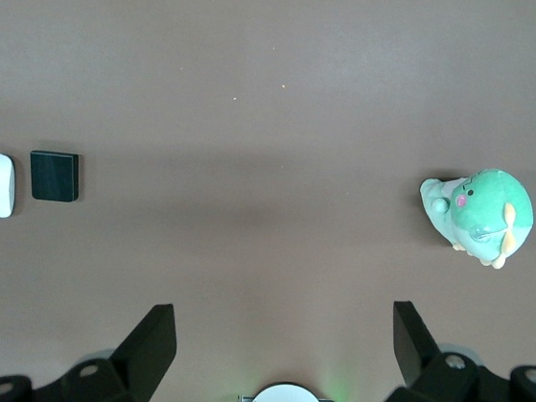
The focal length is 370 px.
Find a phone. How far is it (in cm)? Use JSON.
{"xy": [56, 177], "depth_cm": 62.6}
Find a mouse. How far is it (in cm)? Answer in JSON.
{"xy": [5, 184], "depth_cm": 61.7}
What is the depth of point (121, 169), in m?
0.640
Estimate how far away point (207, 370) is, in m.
0.716
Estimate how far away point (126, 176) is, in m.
0.642
